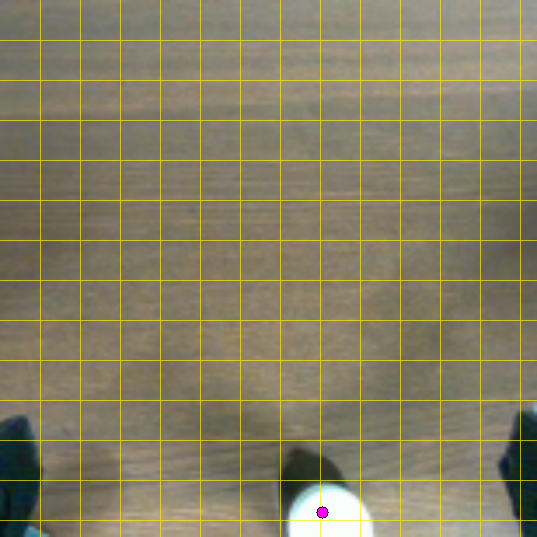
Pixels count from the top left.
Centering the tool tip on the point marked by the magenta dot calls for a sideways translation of 2 centimeters right.
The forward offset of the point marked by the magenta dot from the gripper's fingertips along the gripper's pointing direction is 5 centimeters.
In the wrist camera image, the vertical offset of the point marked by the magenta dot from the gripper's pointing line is 8 centimeters down.
